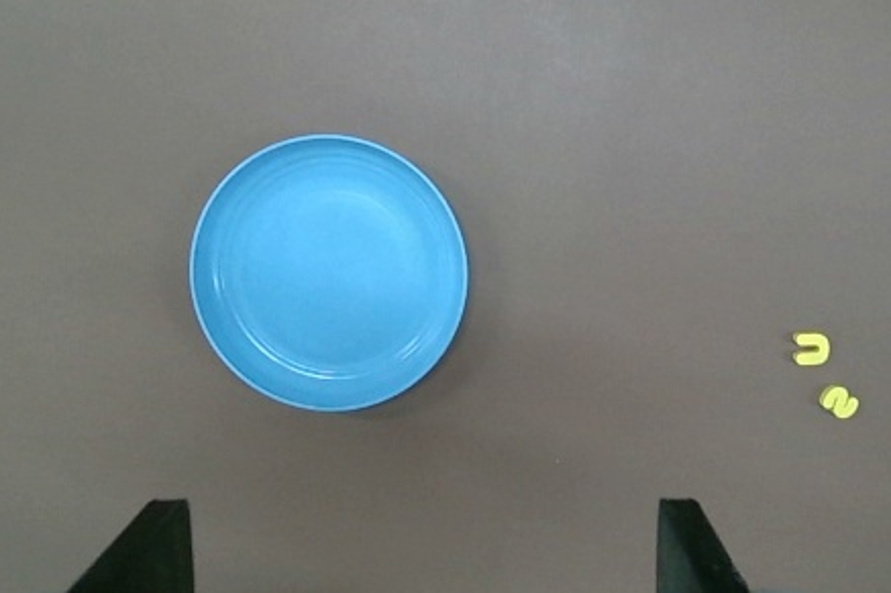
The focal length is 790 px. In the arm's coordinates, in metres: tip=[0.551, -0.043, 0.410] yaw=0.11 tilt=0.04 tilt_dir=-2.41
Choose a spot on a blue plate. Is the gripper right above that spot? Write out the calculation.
Blue plate: at (331, 274)
Where the gripper would land: (480, 239)
Offset right in the image ≈ -0.109 m
Offset up in the image ≈ -0.022 m
Image right, in the arm's axes = (cos(yaw), sin(yaw)) = (cos(0.11), sin(0.11)) = (0.994, 0.110)
Image up, in the arm's axes = (-sin(yaw), cos(yaw)) = (-0.110, 0.994)
Move = offset right * image right + offset up * image up = -0.109 * (0.994, 0.110) + (-0.022) * (-0.110, 0.994) = (-0.106, -0.034) m
New position = tip + move = (0.551, -0.043) + (-0.106, -0.034) = (0.445, -0.077) m
Distance to move = sqrt((-0.106)^2 + (-0.034)^2) = 0.111 m
Lined up (within 0.02 m)? 0.111 >= 0.02, so no
